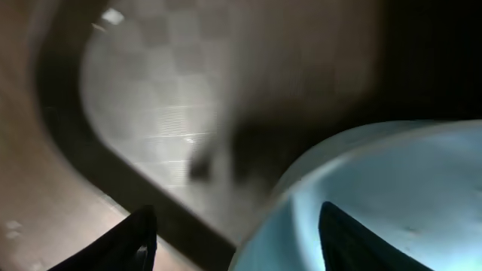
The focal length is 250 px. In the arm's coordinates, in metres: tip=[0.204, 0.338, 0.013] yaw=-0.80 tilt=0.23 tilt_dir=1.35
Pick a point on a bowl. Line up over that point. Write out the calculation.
Bowl: at (392, 189)
Going straight down, the gripper lands at: (245, 195)
Offset right in the image ≈ 0.064 m
Offset up in the image ≈ 0.009 m
Image right, in the arm's axes = (cos(yaw), sin(yaw)) = (cos(-0.80), sin(-0.80)) = (0.697, -0.717)
Image up, in the arm's axes = (-sin(yaw), cos(yaw)) = (0.717, 0.697)
Move = offset right × image right + offset up × image up = 0.064 × (0.697, -0.717) + 0.009 × (0.717, 0.697) = (0.051, -0.040) m
New position = tip + move = (0.204, 0.338) + (0.051, -0.040) = (0.255, 0.298) m
Length of the move = √(0.051² + (-0.040)²) = 0.065 m
Lined up before the move (within 0.02 m)? 0.065 ≥ 0.02, so no
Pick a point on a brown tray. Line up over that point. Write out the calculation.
Brown tray: at (151, 105)
Going straight down, the gripper lands at: (245, 195)
Offset right in the image ≈ -0.043 m
Offset up in the image ≈ 0.043 m
Image right, in the arm's axes = (cos(yaw), sin(yaw)) = (cos(-0.80), sin(-0.80)) = (0.697, -0.717)
Image up, in the arm's axes = (-sin(yaw), cos(yaw)) = (0.717, 0.697)
Move = offset right × image right + offset up × image up = -0.043 × (0.697, -0.717) + 0.043 × (0.717, 0.697) = (0.001, 0.061) m
New position = tip + move = (0.204, 0.338) + (0.001, 0.061) = (0.205, 0.399) m
Length of the move = √(0.001² + 0.061²) = 0.061 m
Lined up before the move (within 0.02 m)? 0.061 ≥ 0.02, so no
